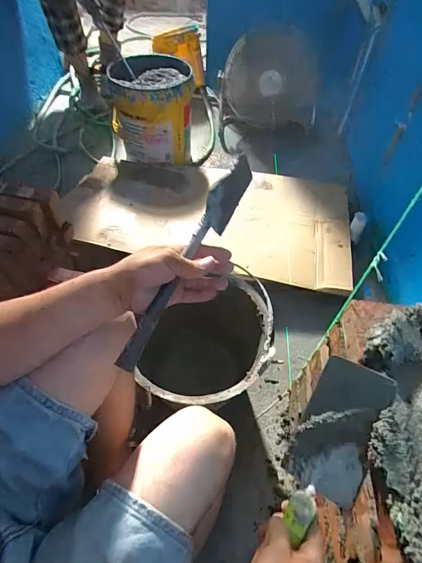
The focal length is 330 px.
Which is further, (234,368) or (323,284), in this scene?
(323,284)

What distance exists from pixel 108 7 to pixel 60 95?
46.2cm

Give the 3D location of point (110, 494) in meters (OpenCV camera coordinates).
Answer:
(-0.121, 0.258, 0.405)

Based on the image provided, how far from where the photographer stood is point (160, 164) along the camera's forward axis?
1.299 m

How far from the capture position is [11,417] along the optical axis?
386mm

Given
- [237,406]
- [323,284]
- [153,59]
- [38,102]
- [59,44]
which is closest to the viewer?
[237,406]

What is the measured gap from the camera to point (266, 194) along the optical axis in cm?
122.8

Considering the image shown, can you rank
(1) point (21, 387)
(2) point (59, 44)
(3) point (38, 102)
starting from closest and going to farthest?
(1) point (21, 387)
(2) point (59, 44)
(3) point (38, 102)

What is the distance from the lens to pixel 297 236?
3.617ft

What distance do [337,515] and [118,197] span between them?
1.048 meters

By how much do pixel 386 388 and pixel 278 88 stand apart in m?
1.429

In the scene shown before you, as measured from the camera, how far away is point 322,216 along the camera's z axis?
1171 millimetres

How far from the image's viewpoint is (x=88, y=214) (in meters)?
1.067

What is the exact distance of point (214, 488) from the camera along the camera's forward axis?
17.53 inches

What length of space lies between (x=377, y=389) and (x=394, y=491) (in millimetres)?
110

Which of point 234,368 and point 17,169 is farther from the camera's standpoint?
point 17,169

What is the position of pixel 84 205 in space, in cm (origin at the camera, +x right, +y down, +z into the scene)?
(-41.3, -24.9, 109.3)

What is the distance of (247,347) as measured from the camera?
3.141 feet

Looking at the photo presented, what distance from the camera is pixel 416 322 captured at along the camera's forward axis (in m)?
0.478

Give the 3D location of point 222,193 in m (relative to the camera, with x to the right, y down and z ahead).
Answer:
(0.016, -0.122, 0.461)

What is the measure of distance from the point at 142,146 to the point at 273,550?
1267 mm

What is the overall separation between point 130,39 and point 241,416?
220.8 centimetres

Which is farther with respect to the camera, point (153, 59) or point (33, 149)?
point (33, 149)
